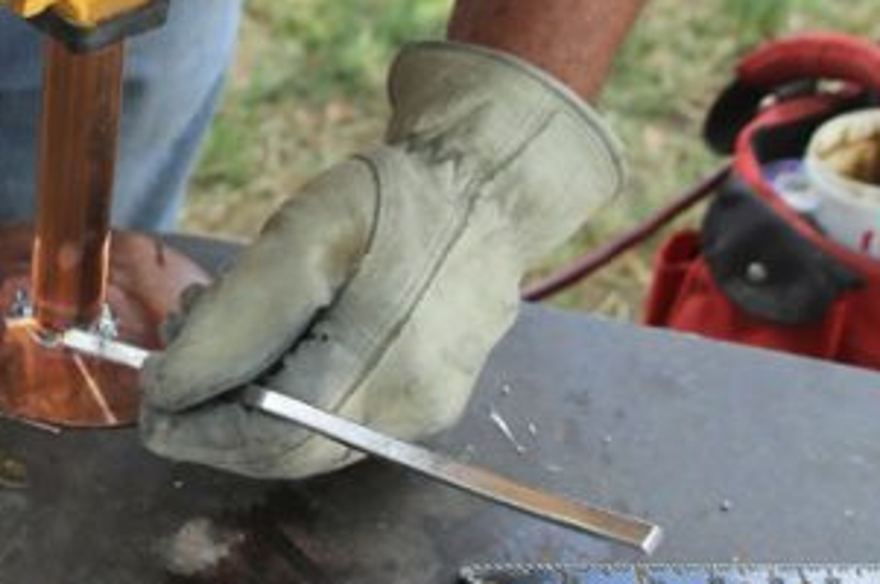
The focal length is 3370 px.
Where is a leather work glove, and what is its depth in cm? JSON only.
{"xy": [384, 270], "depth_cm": 133.2}
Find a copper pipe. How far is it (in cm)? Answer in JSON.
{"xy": [74, 185], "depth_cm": 133.4}
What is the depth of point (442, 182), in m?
1.38
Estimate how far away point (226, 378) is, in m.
1.29
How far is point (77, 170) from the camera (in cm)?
133.0
